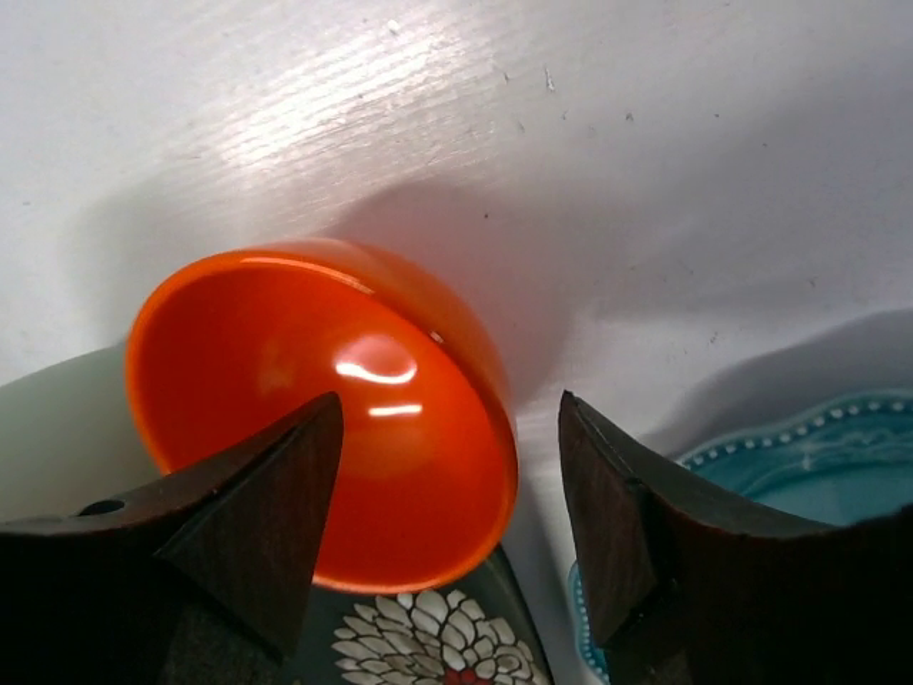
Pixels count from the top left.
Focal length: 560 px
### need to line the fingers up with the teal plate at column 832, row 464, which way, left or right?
Right

